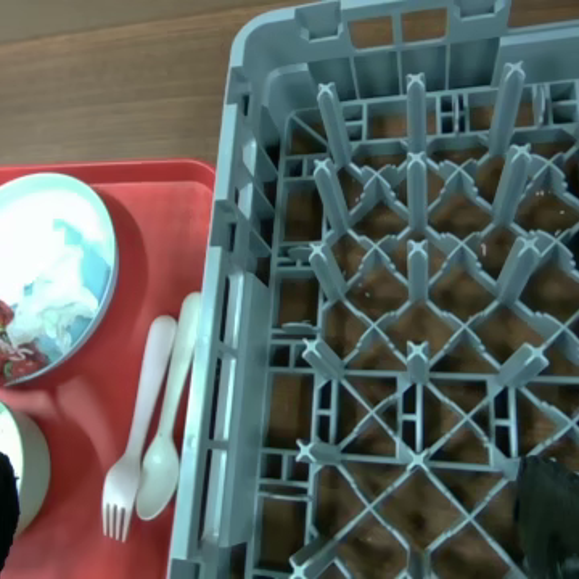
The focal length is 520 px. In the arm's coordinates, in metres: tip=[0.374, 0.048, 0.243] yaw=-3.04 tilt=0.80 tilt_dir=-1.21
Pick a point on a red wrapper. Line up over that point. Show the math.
Red wrapper: at (0, 362)
Spot straight below the gripper: (366, 475)
Gap right in the image ≈ -0.262 m
Gap up in the image ≈ 0.076 m
Image right, in the arm's axes = (cos(yaw), sin(yaw)) = (cos(-3.04), sin(-3.04)) = (-0.995, -0.101)
Image up, in the arm's axes = (-sin(yaw), cos(yaw)) = (0.101, -0.995)
Move = gap right × image right + gap up × image up = -0.262 × (-0.995, -0.101) + 0.076 × (0.101, -0.995) = (0.268, -0.049) m
New position = tip + move = (0.374, 0.048) + (0.268, -0.049) = (0.642, -0.001) m
Length of the move = √(0.268² + (-0.049)²) = 0.272 m
Already lined up (within 0.02 m)? 0.272 ≥ 0.02, so no
